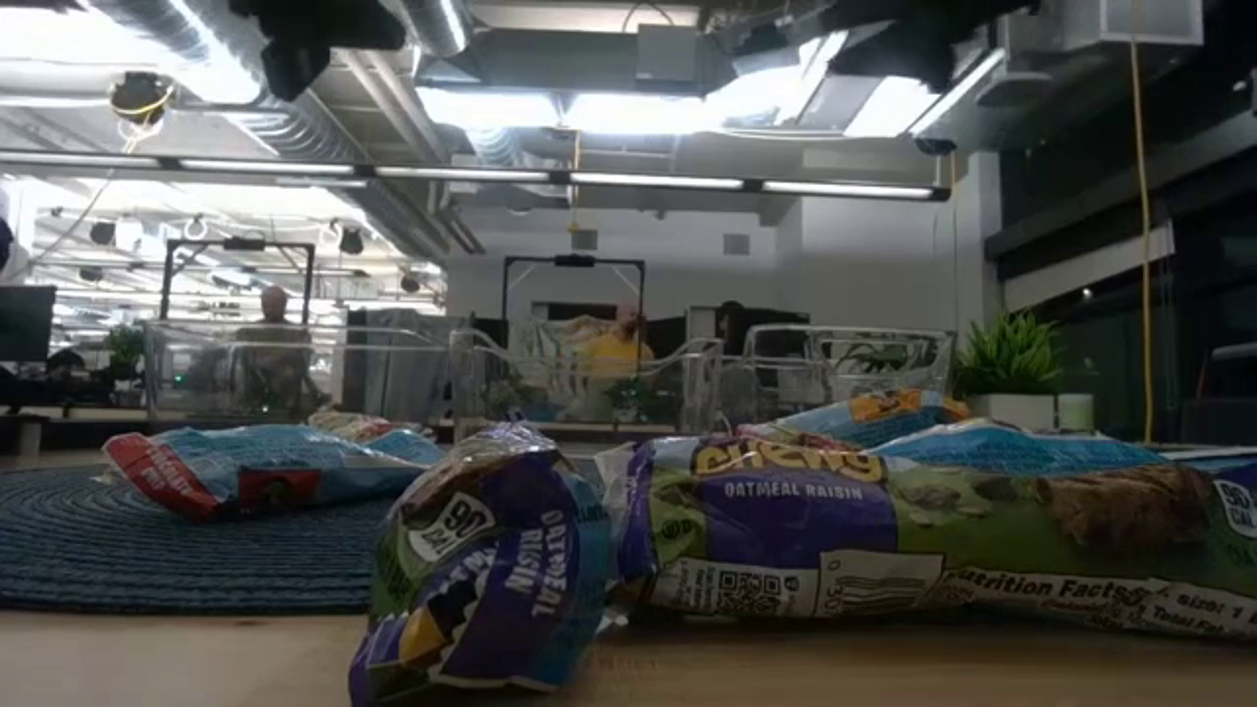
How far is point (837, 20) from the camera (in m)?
0.45
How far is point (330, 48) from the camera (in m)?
0.49
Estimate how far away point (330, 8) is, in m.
0.39
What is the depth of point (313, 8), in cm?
39.4
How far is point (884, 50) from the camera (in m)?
0.51
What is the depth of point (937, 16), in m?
0.48
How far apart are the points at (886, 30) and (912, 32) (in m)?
0.02
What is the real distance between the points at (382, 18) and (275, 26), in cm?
7.8
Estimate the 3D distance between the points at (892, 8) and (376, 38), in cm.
34.2
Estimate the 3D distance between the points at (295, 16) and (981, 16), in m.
0.46
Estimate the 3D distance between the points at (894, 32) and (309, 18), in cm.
42.7
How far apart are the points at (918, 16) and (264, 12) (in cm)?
47.5
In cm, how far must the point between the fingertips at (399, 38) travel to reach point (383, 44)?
1.1
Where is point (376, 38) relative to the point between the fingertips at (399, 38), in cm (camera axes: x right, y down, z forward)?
-1.4, 0.2, -0.4
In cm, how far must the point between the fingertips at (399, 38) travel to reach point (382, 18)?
1.5
